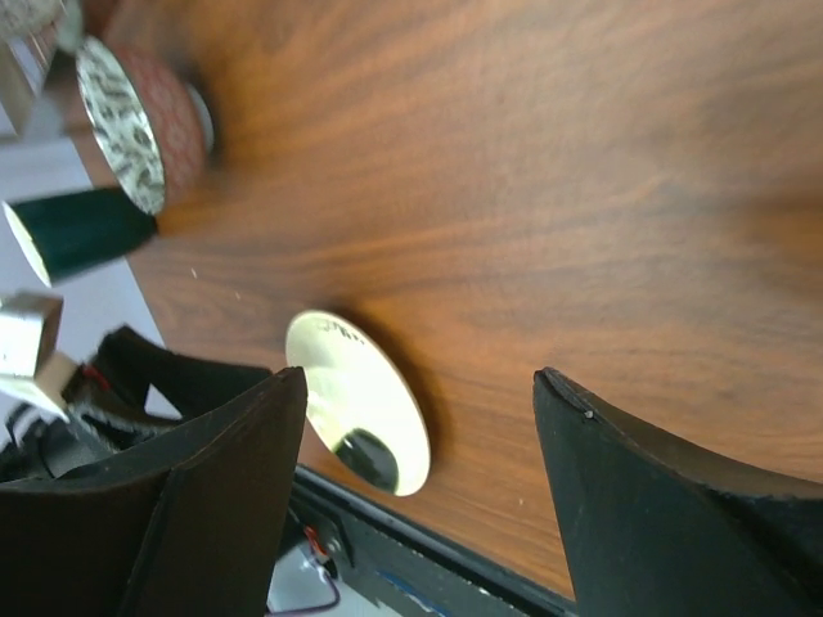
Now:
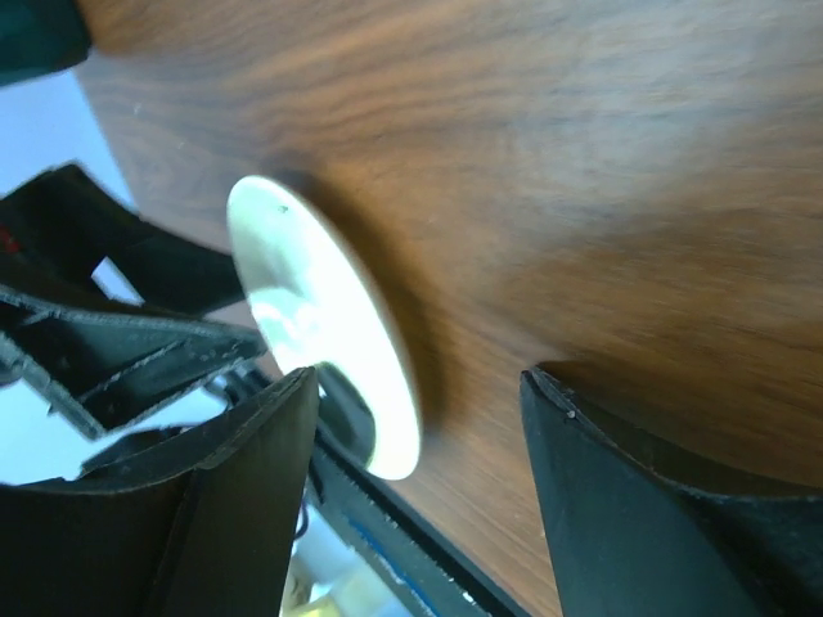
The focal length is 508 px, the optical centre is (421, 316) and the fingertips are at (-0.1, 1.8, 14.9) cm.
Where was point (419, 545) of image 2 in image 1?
[441, 565]
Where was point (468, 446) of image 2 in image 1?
[470, 459]
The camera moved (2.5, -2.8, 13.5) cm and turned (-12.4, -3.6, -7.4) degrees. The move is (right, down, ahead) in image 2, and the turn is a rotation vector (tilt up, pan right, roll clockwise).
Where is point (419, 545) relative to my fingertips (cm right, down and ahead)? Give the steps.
In image 1: (441, 565)
Lens distortion: small
Corrected for the turn = (441, 565) rotated by (12.4, 3.6, 7.4) degrees = (447, 443)
Disparity in y = 443 − 545 = -102 px
Pixels from centre = 443 − 316 = 127 px
Depth = (focal length × move down − pixels from centre × move ahead) / disparity = (508 × (-2.8) − 127 × 13.5) / (-102) = (-1422.4 − 1714.5) / (-102) = -3136.9 / (-102) = 30.8 cm
Right of the camera ≈ -0.1 cm
Down from the camera ≈ 14.0 cm
From the fingertips = (right, down, depth) − fingertips = (-0.1, 14.0, 30.8) − (-0.1, 1.8, 14.9) = (0.0, 12.2, 15.9) cm
Is that point where the fingertips would close? no
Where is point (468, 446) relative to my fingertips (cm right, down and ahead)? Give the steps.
In image 1: (470, 459)
Lens distortion: small
Corrected for the turn = (470, 459) rotated by (12.4, 3.6, 7.4) degrees = (489, 353)
Disparity in y = 353 − 446 = -93 px
Pixels from centre = 353 − 316 = 37 px
Depth = (focal length × move down − pixels from centre × move ahead) / disparity = (508 × (-2.8) − 37 × 13.5) / (-93) = (-1422.4 − 499.5) / (-93) = -1921.9 / (-93) = 20.7 cm
Right of the camera = (x − centre x) × depth / focal length = (468 − 421) × 20.7 / 508 = 1.9 cm
Down from the camera = (y − centre y) × depth / focal length = (446 − 316) × 20.7 / 508 = 5.3 cm
From the fingertips = (right, down, depth) − fingertips = (1.9, 5.3, 20.7) − (-0.1, 1.8, 14.9) = (2.0, 3.5, 5.8) cm
Is that point where the fingertips would close? no
